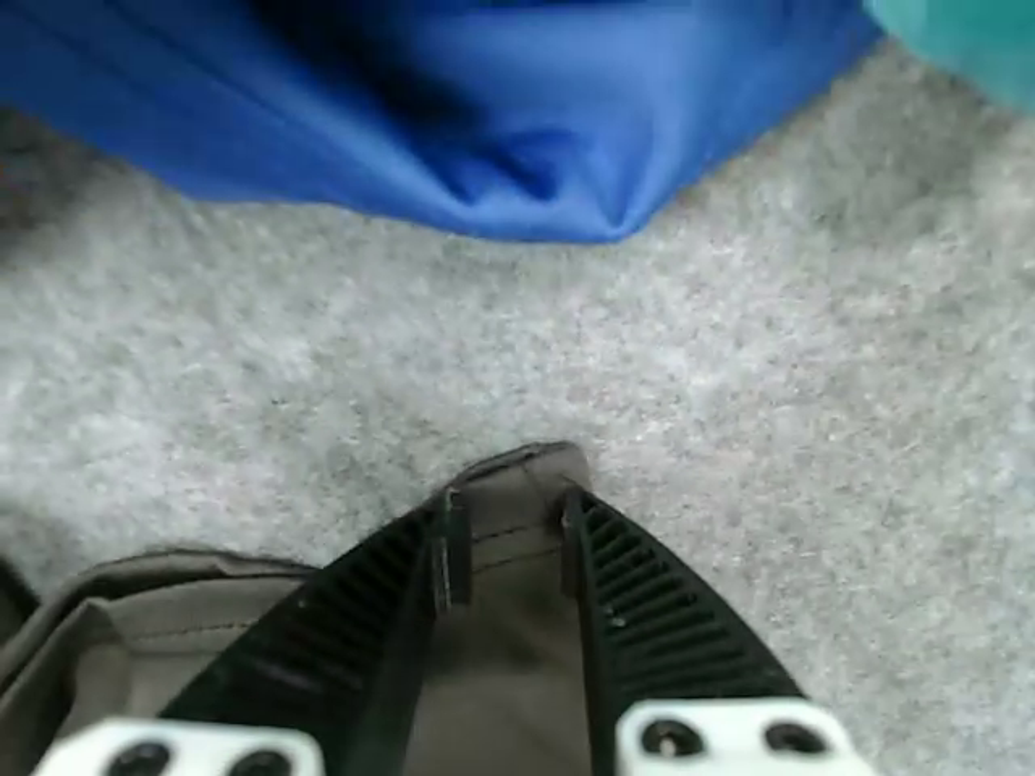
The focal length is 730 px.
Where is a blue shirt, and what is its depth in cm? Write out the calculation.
Position in the image: (487, 113)
Endpoints: (44, 121), (778, 121)
Size in pixels = 778 − 44 = 734 px
True size ≈ 9.0 cm
Distance = focal length × true size / size in pixels = 730 × 9.0 / 734 = 9.0 cm
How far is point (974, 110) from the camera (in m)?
0.11
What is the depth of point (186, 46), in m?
0.07
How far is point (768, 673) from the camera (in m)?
0.08
